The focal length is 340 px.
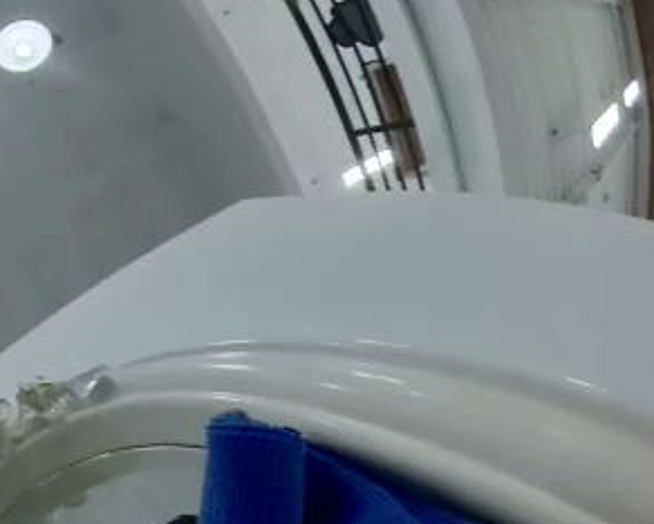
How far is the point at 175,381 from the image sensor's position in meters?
0.14

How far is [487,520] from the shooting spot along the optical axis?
0.07 metres

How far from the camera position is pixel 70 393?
167 millimetres

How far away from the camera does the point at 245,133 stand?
3683 millimetres

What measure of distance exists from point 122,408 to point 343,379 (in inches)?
5.07

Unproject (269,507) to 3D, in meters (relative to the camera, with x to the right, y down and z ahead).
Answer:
(-0.011, 0.054, 0.062)

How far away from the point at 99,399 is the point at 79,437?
35 millimetres

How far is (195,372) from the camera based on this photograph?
145 millimetres

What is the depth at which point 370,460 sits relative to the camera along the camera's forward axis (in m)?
0.09

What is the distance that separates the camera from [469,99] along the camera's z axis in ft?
6.54

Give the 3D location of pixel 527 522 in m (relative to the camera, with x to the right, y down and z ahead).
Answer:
(0.063, 0.067, 0.074)

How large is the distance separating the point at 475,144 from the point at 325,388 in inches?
92.45

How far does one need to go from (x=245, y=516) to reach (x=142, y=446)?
5.29 inches

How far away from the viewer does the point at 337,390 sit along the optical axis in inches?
4.25

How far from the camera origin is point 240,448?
6.5 centimetres

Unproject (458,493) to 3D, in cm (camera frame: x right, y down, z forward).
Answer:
(3.7, 5.6, 7.3)
